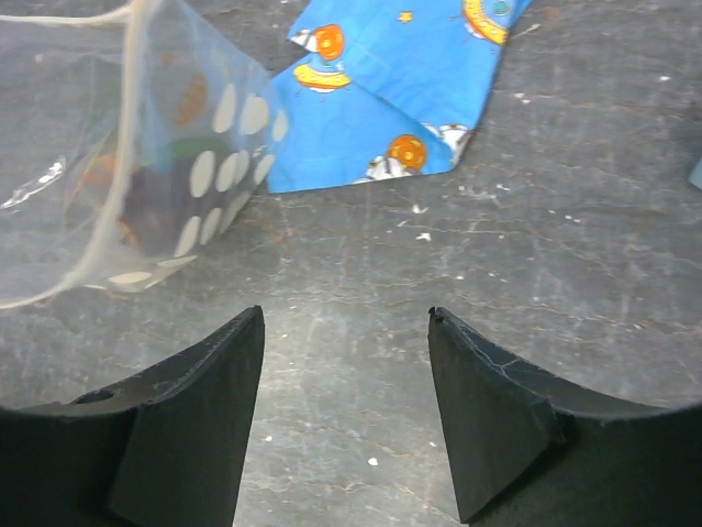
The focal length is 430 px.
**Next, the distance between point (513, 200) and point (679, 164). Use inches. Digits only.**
5.1

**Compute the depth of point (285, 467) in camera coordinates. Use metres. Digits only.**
0.390

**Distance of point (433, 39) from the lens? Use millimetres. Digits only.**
366

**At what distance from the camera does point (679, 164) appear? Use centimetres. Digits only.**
33.8

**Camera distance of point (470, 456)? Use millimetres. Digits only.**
100

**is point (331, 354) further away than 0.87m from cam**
Nope

